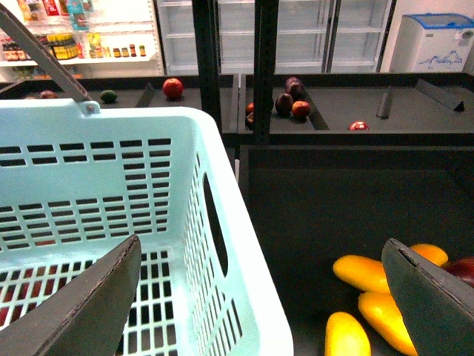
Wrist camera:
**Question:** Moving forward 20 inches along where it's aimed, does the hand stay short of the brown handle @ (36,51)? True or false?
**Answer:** False

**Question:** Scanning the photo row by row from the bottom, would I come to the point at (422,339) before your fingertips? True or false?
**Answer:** True

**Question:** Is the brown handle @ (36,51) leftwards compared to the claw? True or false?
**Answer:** True

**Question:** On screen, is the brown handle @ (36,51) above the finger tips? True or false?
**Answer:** True

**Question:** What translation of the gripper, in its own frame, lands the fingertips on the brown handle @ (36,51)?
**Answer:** 7.2 inches to the left, 1.6 inches up, 7.9 inches forward

